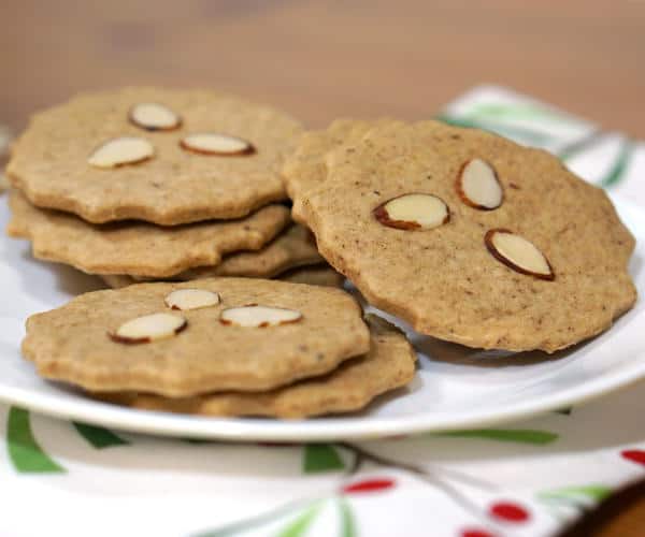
Camera-to-cookie resting on plate at [470, 237] range (cm)? Number only.
Answer:
33.7
What would a ruler say the cookie resting on plate at [470, 237] is, lengthwise (cm)? Number only.
Answer:
8.0
What size is the sliced almond at [258, 316] along its longest edge (cm)? Number only.
Answer:
1.7
Compute the depth of the sliced almond at [258, 316] in camera coordinates. I need it in cm. Number only.
Answer:
30.8
